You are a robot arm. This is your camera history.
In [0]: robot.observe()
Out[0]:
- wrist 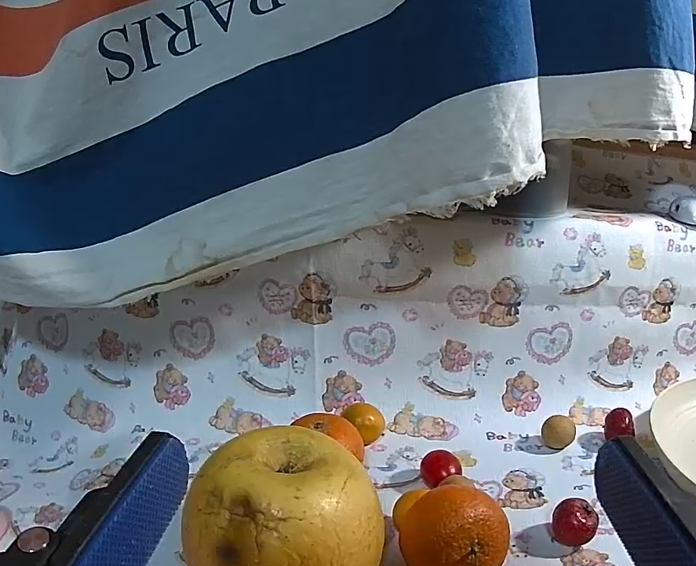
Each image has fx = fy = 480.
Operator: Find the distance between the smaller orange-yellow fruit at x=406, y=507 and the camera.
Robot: 21 centimeters
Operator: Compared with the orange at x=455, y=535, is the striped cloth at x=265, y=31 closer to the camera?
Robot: No
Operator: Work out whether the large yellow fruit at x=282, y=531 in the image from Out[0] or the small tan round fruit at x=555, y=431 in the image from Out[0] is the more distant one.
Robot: The small tan round fruit
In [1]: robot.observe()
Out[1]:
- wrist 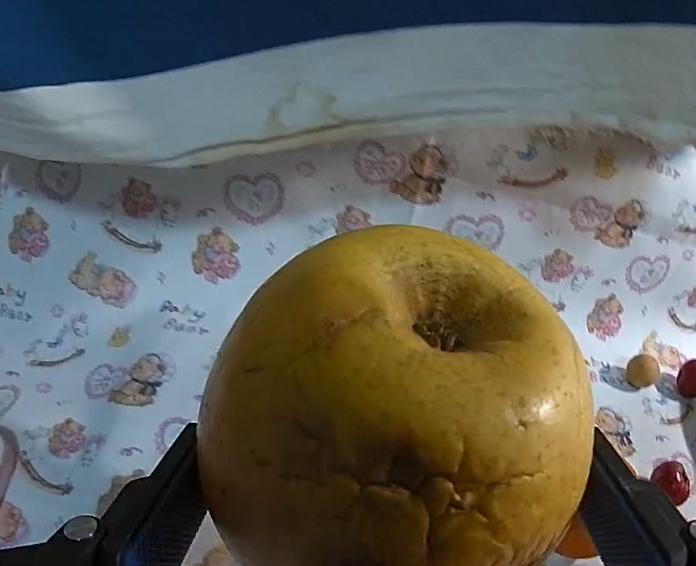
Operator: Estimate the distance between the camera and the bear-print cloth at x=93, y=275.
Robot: 28 centimeters
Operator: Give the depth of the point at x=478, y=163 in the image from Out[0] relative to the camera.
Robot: 21 centimeters
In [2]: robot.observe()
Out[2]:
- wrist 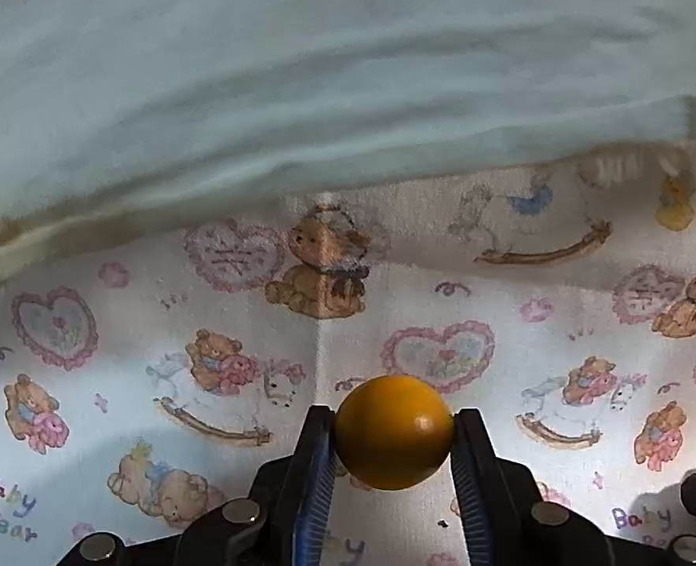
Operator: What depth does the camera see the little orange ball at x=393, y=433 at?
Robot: 10 centimeters
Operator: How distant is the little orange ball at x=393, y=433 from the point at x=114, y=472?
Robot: 12 centimeters
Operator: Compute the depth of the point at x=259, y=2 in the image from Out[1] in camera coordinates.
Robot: 17 centimeters
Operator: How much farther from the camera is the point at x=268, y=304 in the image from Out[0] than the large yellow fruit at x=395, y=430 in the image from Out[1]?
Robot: 27 centimeters
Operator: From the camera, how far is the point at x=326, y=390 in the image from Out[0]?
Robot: 35 centimeters
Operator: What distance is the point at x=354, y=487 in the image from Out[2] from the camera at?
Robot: 17 centimeters
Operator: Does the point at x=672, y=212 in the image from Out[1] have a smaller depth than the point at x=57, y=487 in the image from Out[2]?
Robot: No
